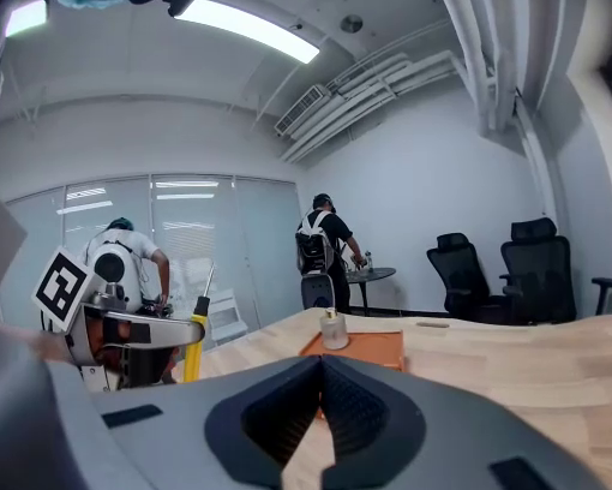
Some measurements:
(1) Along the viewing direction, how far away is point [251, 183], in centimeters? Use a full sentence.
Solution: Point [251, 183] sits 256.8 centimeters from the camera.
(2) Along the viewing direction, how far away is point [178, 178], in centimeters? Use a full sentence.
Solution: Relative to the camera, point [178, 178] sits at a depth of 198.2 centimeters.
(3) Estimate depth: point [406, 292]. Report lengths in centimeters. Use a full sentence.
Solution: Seen from the camera, point [406, 292] lies at a depth of 202.5 centimeters.
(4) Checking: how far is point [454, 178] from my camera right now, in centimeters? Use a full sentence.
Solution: The camera sees point [454, 178] at a depth of 151.6 centimeters.
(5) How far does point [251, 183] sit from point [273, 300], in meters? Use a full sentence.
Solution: The direct distance between point [273, 300] and point [251, 183] works out to 1.718 meters.
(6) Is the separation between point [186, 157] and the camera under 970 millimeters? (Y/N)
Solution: N.
